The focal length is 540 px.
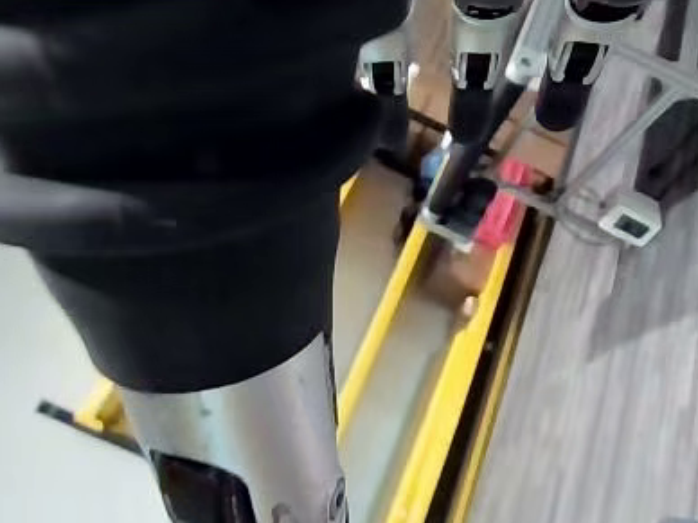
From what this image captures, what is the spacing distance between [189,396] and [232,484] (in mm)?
18

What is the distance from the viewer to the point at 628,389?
1.314 metres

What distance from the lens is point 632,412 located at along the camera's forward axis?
1264 millimetres

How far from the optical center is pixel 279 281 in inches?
2.64

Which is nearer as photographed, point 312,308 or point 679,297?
point 312,308

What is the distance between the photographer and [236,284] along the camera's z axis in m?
0.065

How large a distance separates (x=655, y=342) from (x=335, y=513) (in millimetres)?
1414

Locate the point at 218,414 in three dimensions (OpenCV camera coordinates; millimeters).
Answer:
(-18, 21, 78)

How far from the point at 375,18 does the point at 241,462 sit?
0.209ft

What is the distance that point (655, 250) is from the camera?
147.5cm

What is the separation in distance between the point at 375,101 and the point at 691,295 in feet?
4.659

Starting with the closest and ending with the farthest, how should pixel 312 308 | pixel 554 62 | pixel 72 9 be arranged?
pixel 72 9, pixel 312 308, pixel 554 62

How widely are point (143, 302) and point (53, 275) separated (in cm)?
1.1

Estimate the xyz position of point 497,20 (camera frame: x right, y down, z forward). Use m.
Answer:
(0.038, -0.062, 0.137)

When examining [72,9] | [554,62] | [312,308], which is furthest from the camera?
[554,62]

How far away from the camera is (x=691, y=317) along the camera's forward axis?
120.2 cm

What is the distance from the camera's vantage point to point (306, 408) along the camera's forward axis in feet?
0.274

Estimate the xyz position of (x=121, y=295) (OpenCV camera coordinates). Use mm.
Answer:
(-25, 4, 64)

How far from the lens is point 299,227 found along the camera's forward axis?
6.5 centimetres

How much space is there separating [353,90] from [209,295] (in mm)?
29

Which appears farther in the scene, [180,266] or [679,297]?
[679,297]

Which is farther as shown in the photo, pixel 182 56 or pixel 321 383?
pixel 321 383

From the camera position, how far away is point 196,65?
5.1 centimetres
